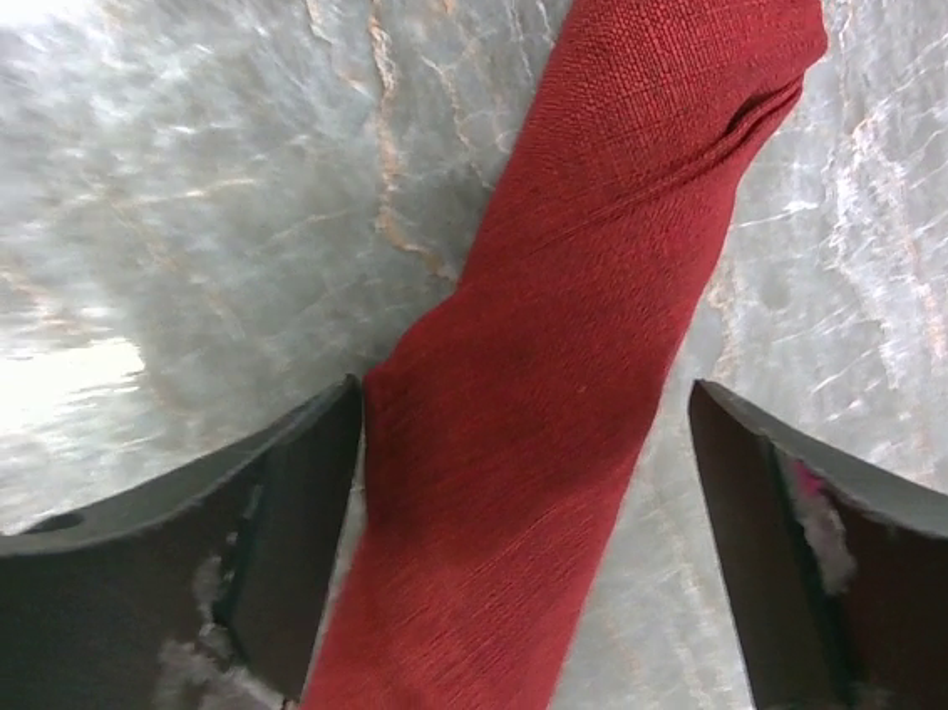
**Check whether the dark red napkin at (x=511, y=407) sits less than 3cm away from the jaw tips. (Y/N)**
Y.

